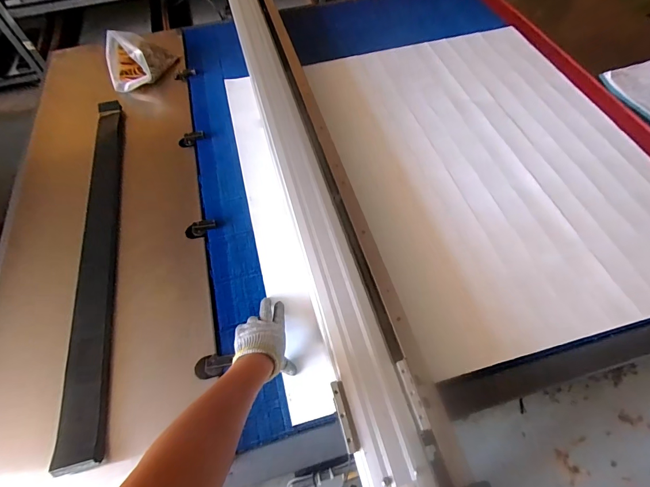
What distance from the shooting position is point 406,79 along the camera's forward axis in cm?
97.5

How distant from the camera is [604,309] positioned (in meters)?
0.605

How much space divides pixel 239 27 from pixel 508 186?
2.981 ft

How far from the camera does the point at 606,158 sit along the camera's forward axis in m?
0.786

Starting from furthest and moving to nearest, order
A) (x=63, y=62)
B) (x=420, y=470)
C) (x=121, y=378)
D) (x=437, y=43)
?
(x=63, y=62) > (x=437, y=43) > (x=121, y=378) > (x=420, y=470)

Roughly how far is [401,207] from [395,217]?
3.4 cm

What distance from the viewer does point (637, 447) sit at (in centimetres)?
106.4

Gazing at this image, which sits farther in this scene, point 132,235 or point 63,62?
point 63,62

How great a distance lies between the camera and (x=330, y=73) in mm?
1004

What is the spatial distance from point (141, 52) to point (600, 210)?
1251 mm

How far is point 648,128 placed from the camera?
81.7 cm

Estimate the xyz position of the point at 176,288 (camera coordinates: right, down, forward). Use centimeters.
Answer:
(-30.5, 9.2, 70.7)

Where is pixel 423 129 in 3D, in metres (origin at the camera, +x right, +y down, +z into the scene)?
(0.247, -0.287, 0.863)

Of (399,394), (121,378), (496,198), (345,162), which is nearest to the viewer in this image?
(399,394)

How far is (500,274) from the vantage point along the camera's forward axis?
0.673 m

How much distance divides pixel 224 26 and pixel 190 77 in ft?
0.722

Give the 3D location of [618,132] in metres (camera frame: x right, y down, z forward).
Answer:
(0.704, -0.268, 0.825)

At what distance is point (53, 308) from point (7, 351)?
0.115m

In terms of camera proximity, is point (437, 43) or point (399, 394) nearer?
point (399, 394)

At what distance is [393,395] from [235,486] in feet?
1.017

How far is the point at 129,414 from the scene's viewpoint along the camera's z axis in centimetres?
57.6

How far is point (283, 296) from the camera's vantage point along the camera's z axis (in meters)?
0.680

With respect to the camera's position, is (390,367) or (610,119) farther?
(610,119)
